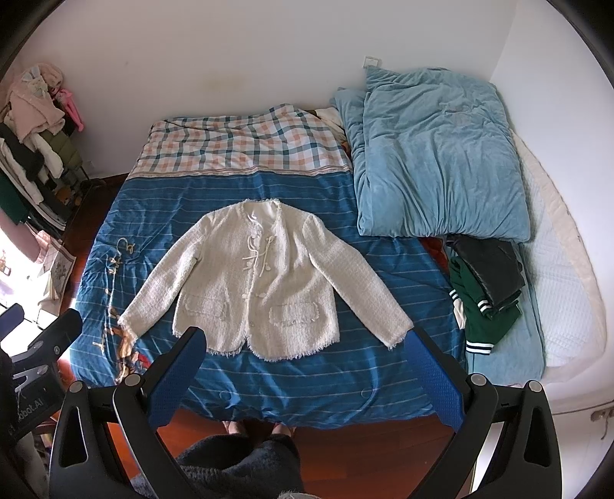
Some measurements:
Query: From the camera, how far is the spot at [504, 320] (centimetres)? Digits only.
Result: 64.8
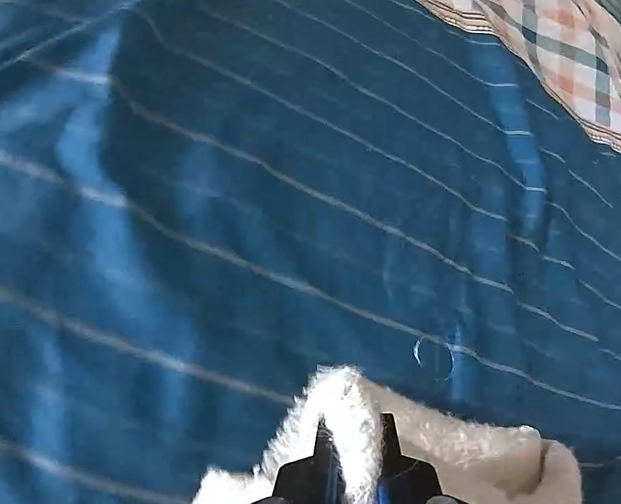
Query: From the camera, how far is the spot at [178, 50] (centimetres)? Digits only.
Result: 25.2
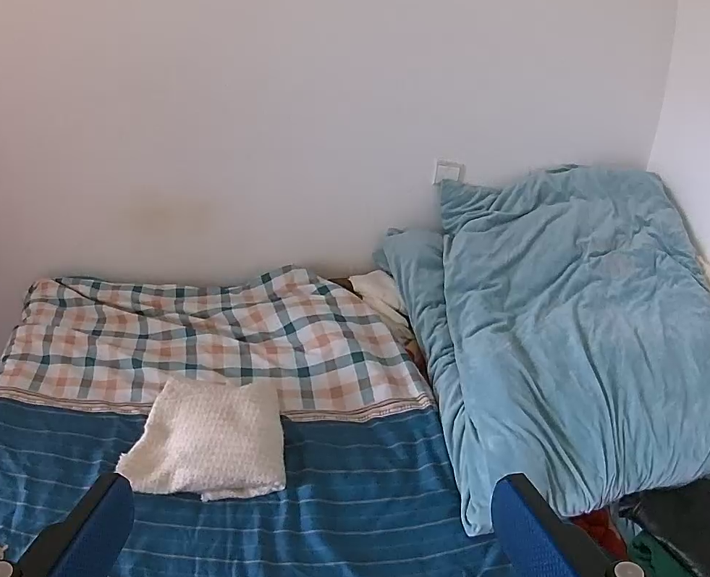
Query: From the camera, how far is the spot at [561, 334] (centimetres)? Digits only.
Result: 95.9
